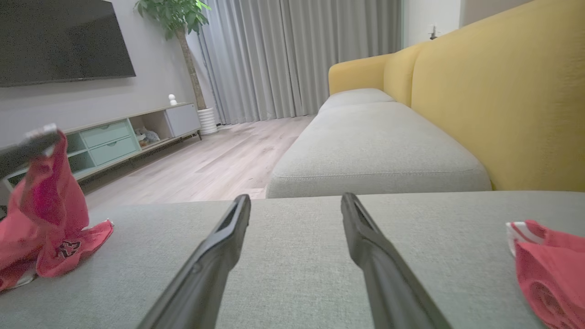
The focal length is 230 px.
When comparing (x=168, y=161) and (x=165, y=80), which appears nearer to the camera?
(x=168, y=161)

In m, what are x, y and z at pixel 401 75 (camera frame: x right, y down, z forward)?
(0.722, -0.718, 1.492)

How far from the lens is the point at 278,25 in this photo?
124.46 inches

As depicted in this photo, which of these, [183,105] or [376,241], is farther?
[183,105]

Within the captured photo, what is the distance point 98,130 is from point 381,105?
7.043 ft

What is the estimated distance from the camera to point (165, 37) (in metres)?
2.85

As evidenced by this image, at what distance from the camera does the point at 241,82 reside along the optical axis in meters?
3.61

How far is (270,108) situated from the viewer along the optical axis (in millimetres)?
3681

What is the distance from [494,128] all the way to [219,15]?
12.928ft

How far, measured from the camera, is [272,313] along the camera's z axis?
196 mm

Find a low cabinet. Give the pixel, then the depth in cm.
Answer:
[114, 137], 191.1 cm

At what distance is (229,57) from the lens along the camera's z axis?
3491mm

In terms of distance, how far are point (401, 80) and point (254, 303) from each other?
1.68m

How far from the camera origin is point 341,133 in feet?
2.61

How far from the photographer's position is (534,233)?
0.635ft

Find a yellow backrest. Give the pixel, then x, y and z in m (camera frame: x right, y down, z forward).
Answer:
(502, 105), at (0.474, -0.175, 0.491)

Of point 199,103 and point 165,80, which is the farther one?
point 199,103

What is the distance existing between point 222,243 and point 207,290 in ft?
0.05

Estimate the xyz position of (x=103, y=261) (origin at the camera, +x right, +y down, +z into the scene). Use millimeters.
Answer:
(-265, 110, 308)
